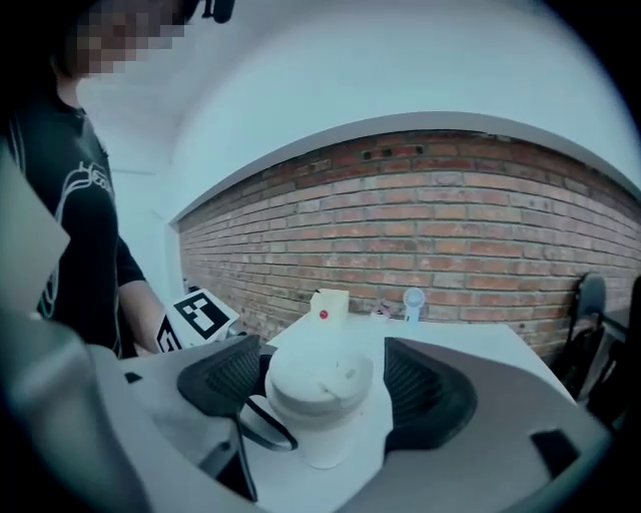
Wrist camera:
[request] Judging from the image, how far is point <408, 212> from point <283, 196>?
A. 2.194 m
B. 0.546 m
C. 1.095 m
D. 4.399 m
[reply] B
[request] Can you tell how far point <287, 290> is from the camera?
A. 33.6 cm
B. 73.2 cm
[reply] B
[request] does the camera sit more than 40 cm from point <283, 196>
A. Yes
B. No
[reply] A
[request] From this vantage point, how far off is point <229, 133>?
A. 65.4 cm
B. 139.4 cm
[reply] A
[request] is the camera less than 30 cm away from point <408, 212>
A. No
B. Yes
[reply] A
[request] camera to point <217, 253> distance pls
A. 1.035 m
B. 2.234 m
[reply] A
